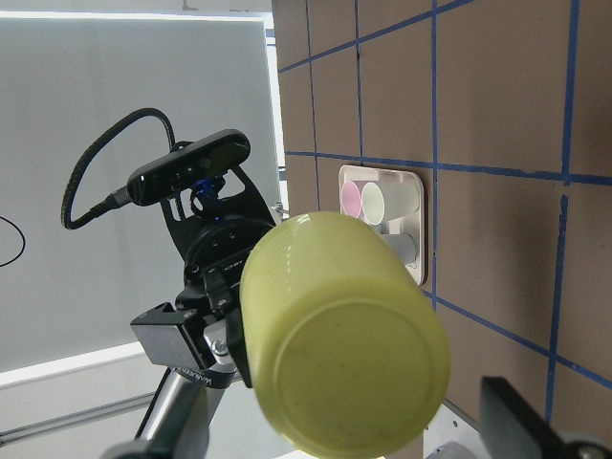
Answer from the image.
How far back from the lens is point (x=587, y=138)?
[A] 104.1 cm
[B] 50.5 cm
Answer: [B]
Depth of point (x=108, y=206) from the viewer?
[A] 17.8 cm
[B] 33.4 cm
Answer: [B]
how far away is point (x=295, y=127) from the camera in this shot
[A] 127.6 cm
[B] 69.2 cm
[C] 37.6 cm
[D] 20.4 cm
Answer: [A]
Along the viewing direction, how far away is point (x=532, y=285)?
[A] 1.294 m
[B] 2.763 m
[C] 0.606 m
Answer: [C]
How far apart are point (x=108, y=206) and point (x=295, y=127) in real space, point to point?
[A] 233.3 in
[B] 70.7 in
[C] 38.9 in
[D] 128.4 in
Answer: [C]
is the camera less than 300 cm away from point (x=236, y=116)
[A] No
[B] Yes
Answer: [B]
